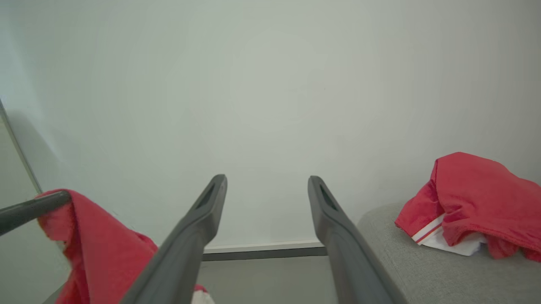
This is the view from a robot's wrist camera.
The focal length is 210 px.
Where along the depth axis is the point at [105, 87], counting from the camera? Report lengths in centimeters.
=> 67.2
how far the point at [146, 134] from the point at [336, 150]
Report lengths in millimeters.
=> 639
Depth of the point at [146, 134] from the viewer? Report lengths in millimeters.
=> 712
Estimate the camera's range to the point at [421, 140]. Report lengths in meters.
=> 0.604
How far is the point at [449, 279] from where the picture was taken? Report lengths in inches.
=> 10.0
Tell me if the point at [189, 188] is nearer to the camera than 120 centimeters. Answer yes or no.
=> Yes.
